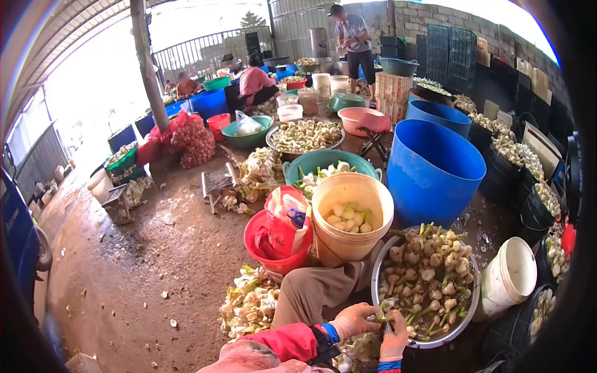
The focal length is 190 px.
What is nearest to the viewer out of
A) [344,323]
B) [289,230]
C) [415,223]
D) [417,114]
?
[344,323]

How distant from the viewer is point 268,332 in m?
0.313

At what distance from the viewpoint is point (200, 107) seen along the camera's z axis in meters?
2.389

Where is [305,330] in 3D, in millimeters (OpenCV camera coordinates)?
(32, 326, 325)

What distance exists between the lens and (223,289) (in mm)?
783

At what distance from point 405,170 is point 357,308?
2.277 feet

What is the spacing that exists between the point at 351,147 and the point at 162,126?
76.77 inches

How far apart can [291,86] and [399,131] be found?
2.696 metres

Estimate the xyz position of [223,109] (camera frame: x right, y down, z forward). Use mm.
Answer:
(-1024, -1113, 2656)

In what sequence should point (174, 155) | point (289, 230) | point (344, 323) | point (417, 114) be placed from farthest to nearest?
point (174, 155) → point (417, 114) → point (289, 230) → point (344, 323)

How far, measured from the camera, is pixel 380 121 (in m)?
1.259

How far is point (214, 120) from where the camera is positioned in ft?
6.739

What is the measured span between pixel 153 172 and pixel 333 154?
192.3 centimetres

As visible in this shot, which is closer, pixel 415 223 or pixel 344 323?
pixel 344 323

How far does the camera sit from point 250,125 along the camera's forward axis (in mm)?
1822

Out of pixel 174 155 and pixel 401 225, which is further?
pixel 174 155

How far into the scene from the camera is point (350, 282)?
57.5 cm

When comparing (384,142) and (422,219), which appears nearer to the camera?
(422,219)

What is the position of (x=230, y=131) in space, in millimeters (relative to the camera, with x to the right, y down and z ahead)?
(-648, -539, 1949)

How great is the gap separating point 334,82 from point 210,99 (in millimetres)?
1866

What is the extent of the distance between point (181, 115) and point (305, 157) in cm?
121.2

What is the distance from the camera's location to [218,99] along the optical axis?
2.481 m

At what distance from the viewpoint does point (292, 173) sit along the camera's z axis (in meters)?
1.185
